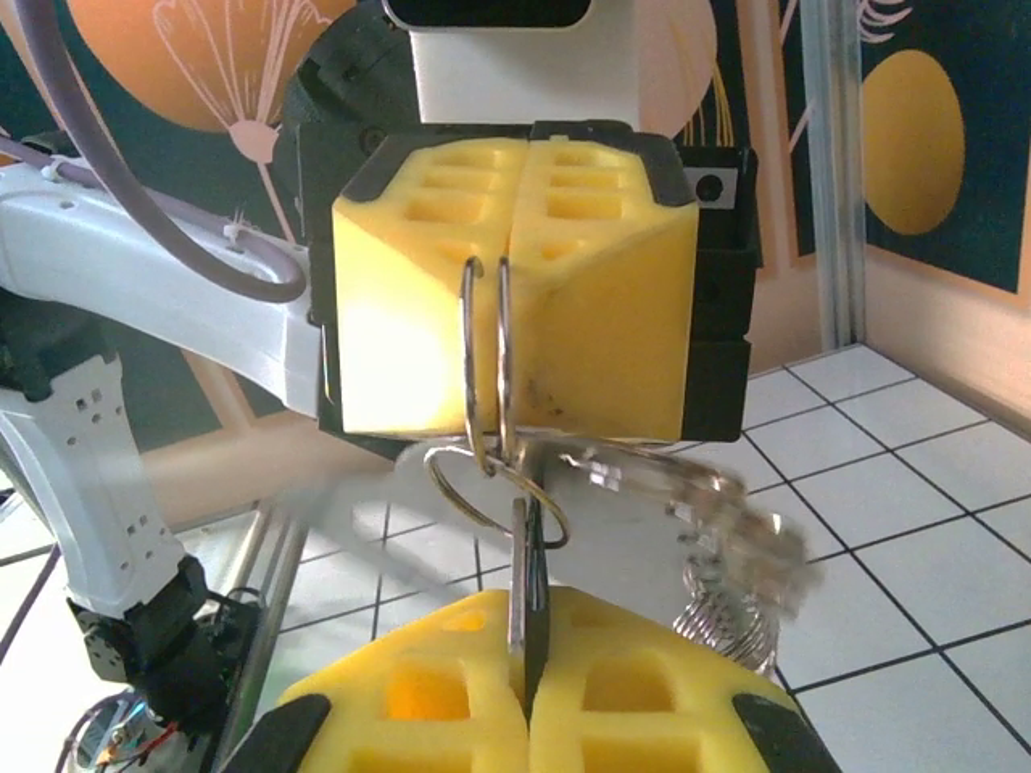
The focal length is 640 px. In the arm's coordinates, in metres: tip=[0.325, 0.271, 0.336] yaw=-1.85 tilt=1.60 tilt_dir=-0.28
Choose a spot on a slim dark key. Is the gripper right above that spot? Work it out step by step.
Slim dark key: at (532, 588)
Spot straight below the gripper: (529, 628)
Offset right in the image ~ 0.004 m
Offset up in the image ~ -0.011 m (as if seen from straight overhead; perspective puts the point's pixel above the landing spot)
Image right, in the arm's axes = (cos(yaw), sin(yaw)) = (cos(-1.85), sin(-1.85)) = (-0.276, -0.961)
Image up, in the arm's axes = (-sin(yaw), cos(yaw)) = (0.961, -0.276)
Move = offset right * image right + offset up * image up = 0.004 * (-0.276, -0.961) + (-0.011) * (0.961, -0.276) = (-0.012, -0.001) m
New position = tip + move = (0.325, 0.271) + (-0.012, -0.001) = (0.313, 0.270) m
Length of the move = sqrt((-0.012)**2 + (-0.001)**2) = 0.012 m
Lined up (within 0.02 m)? 0.012 < 0.02, so yes
